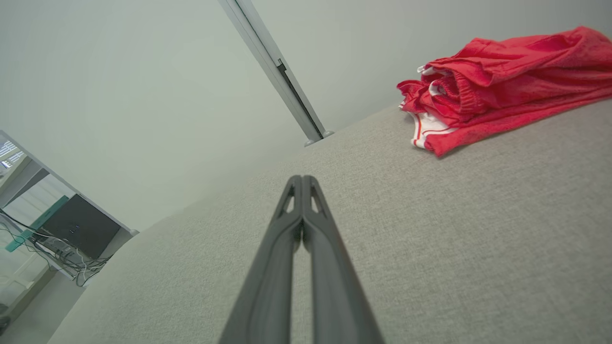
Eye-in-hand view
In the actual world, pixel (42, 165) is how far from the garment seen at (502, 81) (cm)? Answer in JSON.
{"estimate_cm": 143.7}
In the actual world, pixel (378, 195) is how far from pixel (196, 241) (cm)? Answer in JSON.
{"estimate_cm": 31.4}
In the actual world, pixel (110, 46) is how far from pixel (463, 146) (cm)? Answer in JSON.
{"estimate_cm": 89.4}
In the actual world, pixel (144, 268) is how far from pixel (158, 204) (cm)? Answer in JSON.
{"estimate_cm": 66.5}
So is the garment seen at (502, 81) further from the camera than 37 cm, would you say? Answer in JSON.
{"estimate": false}
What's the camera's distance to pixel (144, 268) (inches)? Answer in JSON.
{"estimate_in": 16.8}
